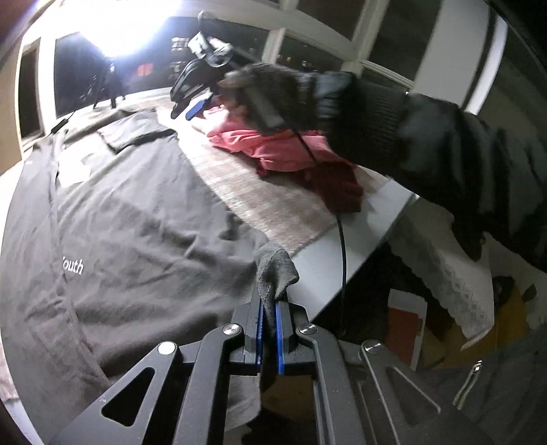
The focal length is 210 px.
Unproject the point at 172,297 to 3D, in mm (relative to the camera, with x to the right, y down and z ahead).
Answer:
(-84, 60, 159)

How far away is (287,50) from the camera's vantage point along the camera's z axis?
0.741 meters

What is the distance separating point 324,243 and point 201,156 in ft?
0.763

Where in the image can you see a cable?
(342, 239)

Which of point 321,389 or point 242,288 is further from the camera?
point 242,288

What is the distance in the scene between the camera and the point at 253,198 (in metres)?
0.274

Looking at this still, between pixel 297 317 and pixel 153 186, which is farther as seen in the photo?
pixel 153 186

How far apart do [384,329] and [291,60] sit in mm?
1212

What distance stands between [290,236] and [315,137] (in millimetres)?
190

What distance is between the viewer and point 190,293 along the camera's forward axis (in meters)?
0.167

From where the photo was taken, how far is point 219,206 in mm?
247

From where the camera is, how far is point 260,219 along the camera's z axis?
0.252 m

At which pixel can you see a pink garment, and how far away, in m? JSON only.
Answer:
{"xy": [273, 147], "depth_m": 0.305}

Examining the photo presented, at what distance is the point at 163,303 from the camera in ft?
0.503

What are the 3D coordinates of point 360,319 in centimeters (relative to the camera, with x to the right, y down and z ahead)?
(26.2, 26.4, 52.8)

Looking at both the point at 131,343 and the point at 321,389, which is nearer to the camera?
the point at 321,389

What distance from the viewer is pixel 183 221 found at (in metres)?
0.218

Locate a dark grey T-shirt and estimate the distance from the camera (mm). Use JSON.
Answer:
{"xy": [136, 212], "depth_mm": 201}

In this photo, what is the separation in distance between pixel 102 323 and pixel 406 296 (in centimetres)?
80.3

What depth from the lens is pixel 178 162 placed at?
0.944 feet

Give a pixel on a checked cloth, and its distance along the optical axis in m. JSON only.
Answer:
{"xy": [273, 205], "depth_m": 0.277}
